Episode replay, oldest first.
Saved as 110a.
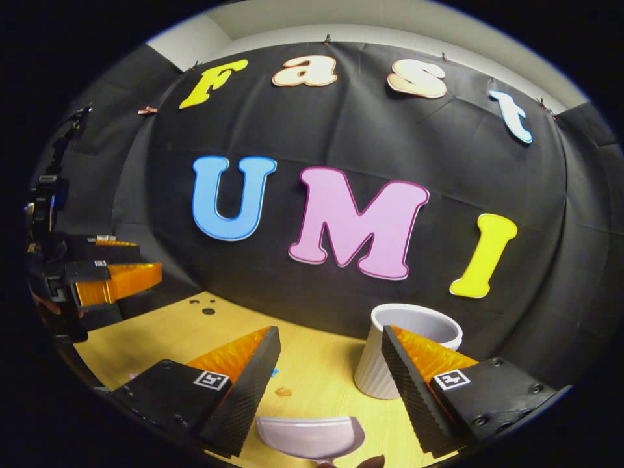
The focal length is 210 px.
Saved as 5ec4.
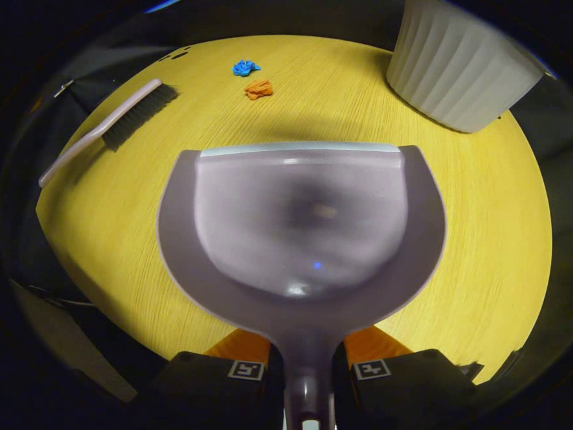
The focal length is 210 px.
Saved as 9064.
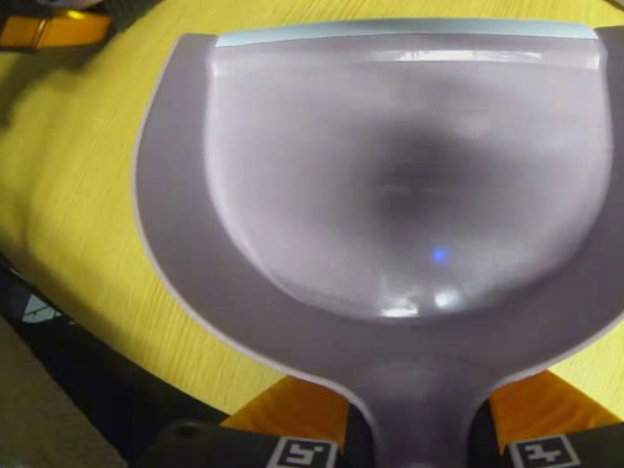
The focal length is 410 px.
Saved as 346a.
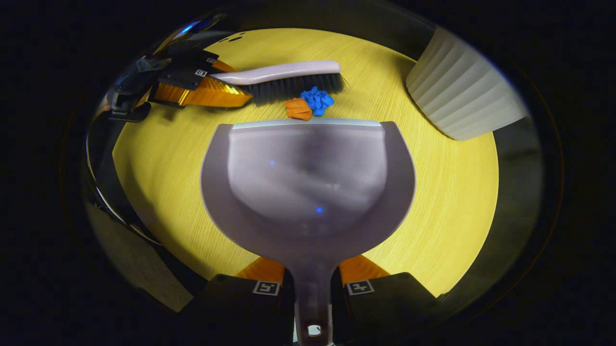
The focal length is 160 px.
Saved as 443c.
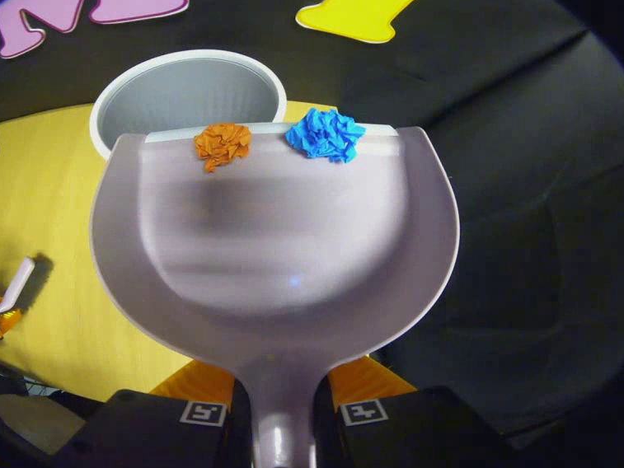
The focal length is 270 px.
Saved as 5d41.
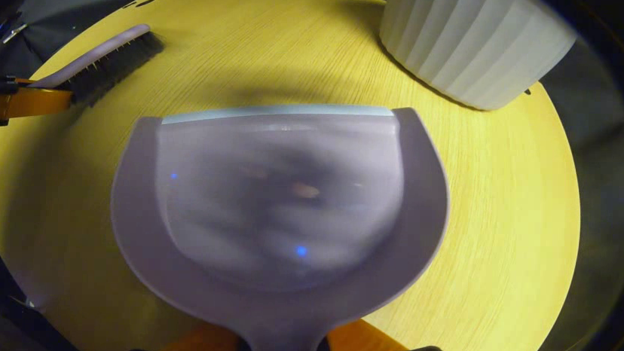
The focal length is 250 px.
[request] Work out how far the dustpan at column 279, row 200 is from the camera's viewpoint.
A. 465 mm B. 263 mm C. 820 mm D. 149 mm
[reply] D
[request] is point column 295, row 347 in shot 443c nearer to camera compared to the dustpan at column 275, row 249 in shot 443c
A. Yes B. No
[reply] A
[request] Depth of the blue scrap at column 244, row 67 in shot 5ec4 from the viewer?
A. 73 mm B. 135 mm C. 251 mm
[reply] C
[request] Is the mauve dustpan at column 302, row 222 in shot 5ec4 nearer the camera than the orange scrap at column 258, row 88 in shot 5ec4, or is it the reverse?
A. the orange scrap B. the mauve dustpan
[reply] B
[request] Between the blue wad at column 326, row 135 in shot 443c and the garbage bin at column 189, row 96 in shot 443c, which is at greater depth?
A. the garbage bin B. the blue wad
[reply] A
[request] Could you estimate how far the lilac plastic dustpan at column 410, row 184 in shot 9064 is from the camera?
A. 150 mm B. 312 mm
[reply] A
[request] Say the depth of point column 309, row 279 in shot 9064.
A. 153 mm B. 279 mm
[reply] A
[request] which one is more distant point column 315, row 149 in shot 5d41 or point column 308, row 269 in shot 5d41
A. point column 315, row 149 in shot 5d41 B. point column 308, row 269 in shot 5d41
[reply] A
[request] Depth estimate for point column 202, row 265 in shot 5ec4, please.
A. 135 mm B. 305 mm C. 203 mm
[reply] A
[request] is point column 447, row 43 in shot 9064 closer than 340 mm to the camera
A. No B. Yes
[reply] B
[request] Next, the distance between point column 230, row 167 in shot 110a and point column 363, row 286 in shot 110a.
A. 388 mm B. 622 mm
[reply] B
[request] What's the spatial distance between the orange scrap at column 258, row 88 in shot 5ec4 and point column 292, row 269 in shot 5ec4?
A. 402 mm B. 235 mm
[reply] B
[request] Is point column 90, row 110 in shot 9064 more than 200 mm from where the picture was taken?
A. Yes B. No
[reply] A
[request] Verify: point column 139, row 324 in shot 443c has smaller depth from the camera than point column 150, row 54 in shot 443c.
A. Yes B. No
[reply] A
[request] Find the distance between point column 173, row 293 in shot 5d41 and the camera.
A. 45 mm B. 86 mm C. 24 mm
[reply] B
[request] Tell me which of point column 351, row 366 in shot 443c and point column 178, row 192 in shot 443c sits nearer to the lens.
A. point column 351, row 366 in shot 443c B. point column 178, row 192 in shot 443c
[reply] A
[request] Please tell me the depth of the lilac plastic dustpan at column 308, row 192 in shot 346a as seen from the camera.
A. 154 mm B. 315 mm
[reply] A
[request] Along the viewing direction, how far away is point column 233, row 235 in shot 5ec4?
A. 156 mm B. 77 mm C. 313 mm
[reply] A
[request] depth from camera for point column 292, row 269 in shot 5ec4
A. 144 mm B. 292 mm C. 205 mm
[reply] A
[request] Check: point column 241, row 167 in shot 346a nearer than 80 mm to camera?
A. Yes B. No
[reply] B
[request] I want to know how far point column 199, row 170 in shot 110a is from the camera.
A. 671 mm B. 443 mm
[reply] A
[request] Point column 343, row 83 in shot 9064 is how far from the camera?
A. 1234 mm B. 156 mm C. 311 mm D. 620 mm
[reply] B
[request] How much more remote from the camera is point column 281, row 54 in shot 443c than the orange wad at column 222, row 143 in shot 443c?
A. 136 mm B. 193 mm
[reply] B
